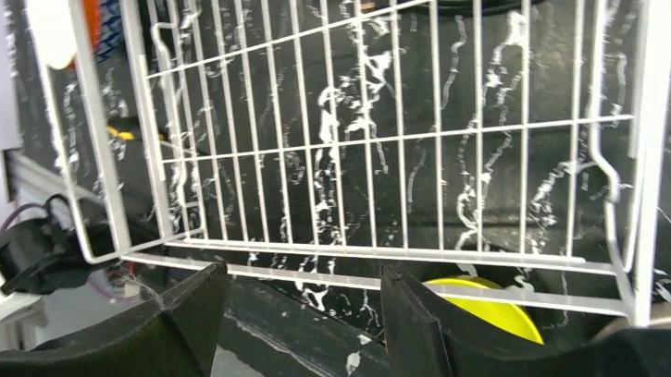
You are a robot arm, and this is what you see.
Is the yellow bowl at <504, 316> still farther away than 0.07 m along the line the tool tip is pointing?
No
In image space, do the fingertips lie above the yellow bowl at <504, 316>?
Yes
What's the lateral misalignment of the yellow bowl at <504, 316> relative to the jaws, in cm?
right: 14.4
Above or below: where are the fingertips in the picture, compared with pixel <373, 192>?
Below
